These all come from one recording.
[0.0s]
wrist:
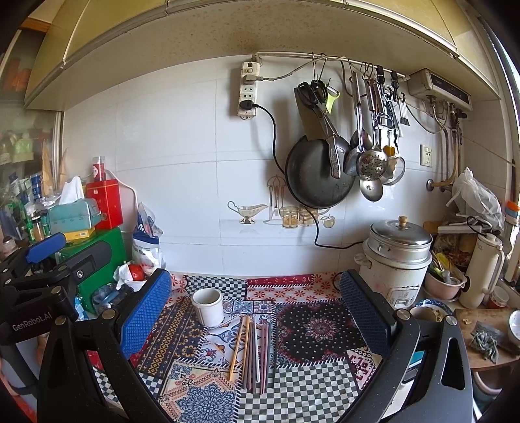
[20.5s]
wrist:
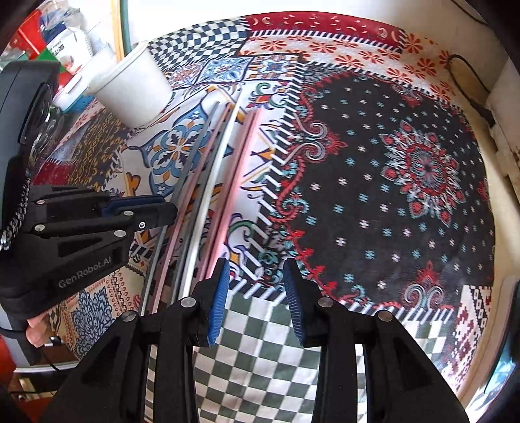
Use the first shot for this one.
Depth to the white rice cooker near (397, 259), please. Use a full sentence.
The z-distance from the camera to the white rice cooker near (397, 259) is 446mm.
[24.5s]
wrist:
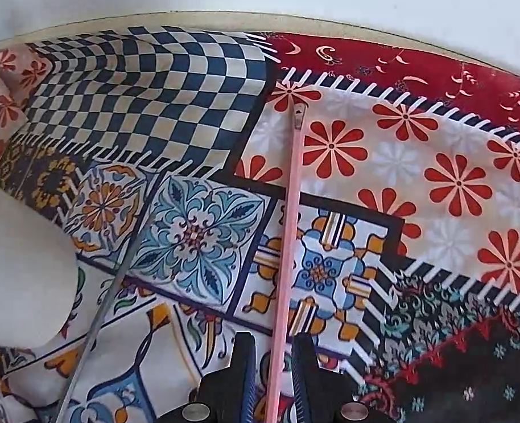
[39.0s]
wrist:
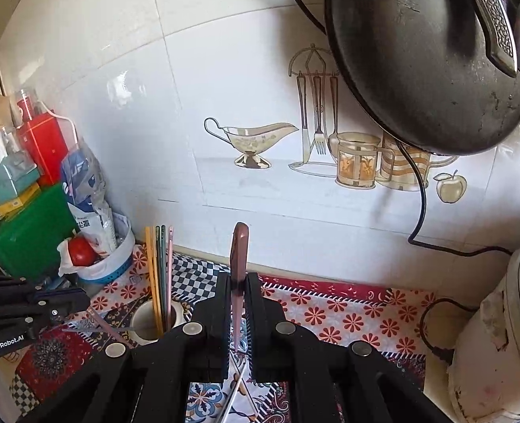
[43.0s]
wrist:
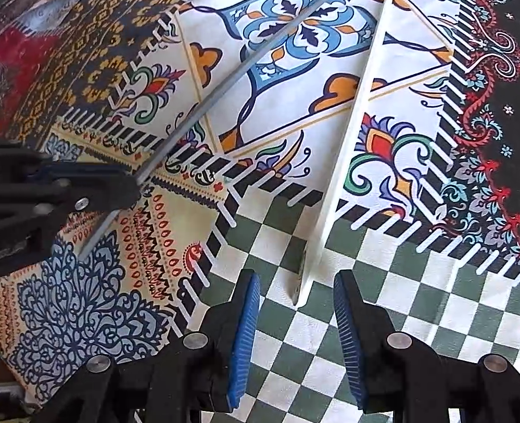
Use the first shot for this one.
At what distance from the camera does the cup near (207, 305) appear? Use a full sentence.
The z-distance from the camera to the cup near (207, 305) is 498mm.
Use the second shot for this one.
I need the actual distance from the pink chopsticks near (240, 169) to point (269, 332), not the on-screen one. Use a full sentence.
From the pink chopsticks near (240, 169) to point (269, 332) it is 125mm.
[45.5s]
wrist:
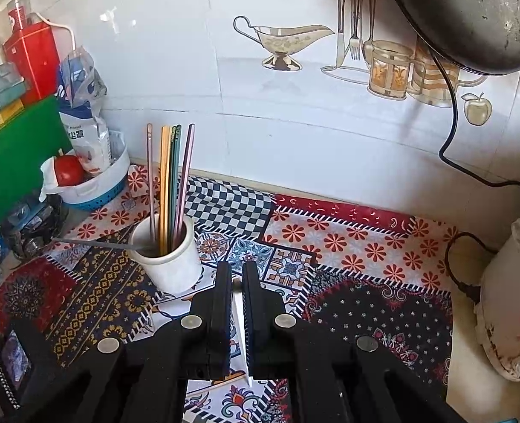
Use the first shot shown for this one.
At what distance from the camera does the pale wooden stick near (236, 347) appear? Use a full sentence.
The range from the camera to the pale wooden stick near (236, 347) is 444mm.
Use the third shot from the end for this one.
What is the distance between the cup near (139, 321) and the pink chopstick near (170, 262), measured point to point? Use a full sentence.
In the real scene, the cup near (139, 321) and the pink chopstick near (170, 262) are separated by 121mm, point to point.
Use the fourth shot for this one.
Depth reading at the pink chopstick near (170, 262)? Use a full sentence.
The camera depth at the pink chopstick near (170, 262) is 350mm.
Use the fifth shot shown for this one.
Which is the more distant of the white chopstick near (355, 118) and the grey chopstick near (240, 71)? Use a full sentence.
Of the white chopstick near (355, 118) and the grey chopstick near (240, 71), the one with the larger depth is the grey chopstick.
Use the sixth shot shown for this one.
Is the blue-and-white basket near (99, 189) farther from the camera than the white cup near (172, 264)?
Yes.
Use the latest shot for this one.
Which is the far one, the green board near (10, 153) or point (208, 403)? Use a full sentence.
Comparing point (208, 403) and the green board near (10, 153), the more distant object is the green board near (10, 153).
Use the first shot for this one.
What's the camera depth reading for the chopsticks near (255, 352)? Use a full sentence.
The distance between the lens and the chopsticks near (255, 352) is 430mm.
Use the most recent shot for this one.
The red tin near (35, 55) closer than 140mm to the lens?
No.
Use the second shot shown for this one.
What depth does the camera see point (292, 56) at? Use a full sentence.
The photo places point (292, 56) at a depth of 200mm.
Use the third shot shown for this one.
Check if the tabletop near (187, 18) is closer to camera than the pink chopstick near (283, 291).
No.
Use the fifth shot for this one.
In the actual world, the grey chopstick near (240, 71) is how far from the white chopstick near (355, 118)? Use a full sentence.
Between the grey chopstick near (240, 71) and the white chopstick near (355, 118), the distance is 71mm.
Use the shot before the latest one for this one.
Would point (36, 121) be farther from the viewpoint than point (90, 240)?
Yes.
